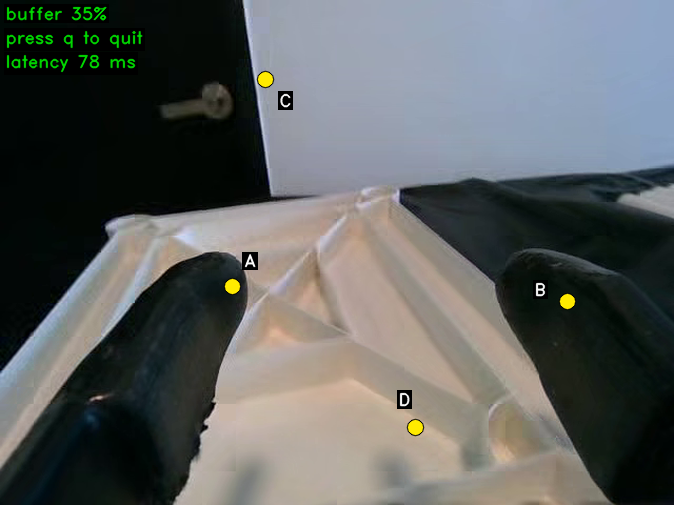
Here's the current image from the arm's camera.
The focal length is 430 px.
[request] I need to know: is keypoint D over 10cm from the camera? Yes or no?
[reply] yes
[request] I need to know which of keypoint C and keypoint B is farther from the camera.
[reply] keypoint C
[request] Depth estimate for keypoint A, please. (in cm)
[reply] 9.1cm
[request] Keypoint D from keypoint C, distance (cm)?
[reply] 55.3cm
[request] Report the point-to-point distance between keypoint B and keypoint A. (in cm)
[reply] 6.6cm
